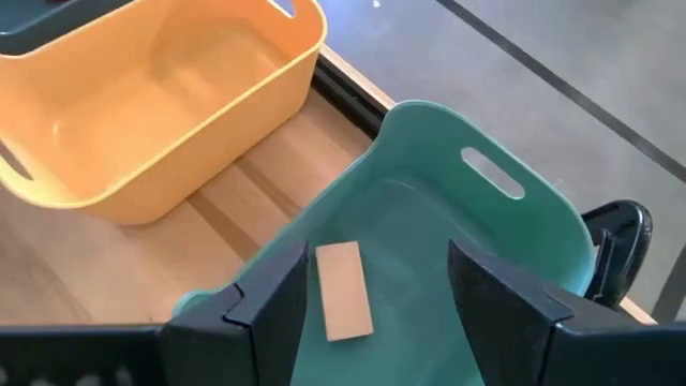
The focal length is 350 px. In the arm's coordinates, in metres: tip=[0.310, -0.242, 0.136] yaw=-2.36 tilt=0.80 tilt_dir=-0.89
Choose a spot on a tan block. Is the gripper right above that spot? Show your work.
Tan block: pixel (343, 290)
Spot straight below the gripper: (346, 306)
Error right in the image ≈ -0.003 m
Error up in the image ≈ 0.010 m
Image right, in the arm's axes = (cos(yaw), sin(yaw)) = (cos(-2.36), sin(-2.36)) = (-0.710, -0.704)
Image up, in the arm's axes = (-sin(yaw), cos(yaw)) = (0.704, -0.710)
Move = error right × image right + error up × image up = -0.003 × (-0.710, -0.704) + 0.010 × (0.704, -0.710) = (0.009, -0.005) m
Target = tip + move = (0.310, -0.242) + (0.009, -0.005) = (0.319, -0.247) m
Length of the move = √(0.009² + (-0.005)²) = 0.010 m
Lined up (within 0.02 m)? 0.010 < 0.02, so yes
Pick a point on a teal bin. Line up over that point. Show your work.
Teal bin: pixel (515, 247)
Spot straight below the gripper: (346, 306)
Error right in the image ≈ 0.115 m
Error up in the image ≈ 0.039 m
Image right, in the arm's axes = (cos(yaw), sin(yaw)) = (cos(-2.36), sin(-2.36)) = (-0.710, -0.704)
Image up, in the arm's axes = (-sin(yaw), cos(yaw)) = (0.704, -0.710)
Move = error right × image right + error up × image up = 0.115 × (-0.710, -0.704) + 0.039 × (0.704, -0.710) = (-0.054, -0.109) m
Target = tip + move = (0.310, -0.242) + (-0.054, -0.109) = (0.256, -0.351) m
Length of the move = √((-0.054)² + (-0.109)²) = 0.122 m
Lined up before the move (within 0.02 m)? 0.122 ≥ 0.02, so no
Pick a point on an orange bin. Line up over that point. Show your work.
Orange bin: pixel (161, 97)
Spot straight below the gripper: (346, 306)
Error right in the image ≈ -0.153 m
Error up in the image ≈ 0.163 m
Image right, in the arm's axes = (cos(yaw), sin(yaw)) = (cos(-2.36), sin(-2.36)) = (-0.710, -0.704)
Image up, in the arm's axes = (-sin(yaw), cos(yaw)) = (0.704, -0.710)
Move = error right × image right + error up × image up = -0.153 × (-0.710, -0.704) + 0.163 × (0.704, -0.710) = (0.223, -0.008) m
Target = tip + move = (0.310, -0.242) + (0.223, -0.008) = (0.533, -0.250) m
Length of the move = √(0.223² + (-0.008)²) = 0.223 m
Lined up before the move (within 0.02 m)? 0.223 ≥ 0.02, so no
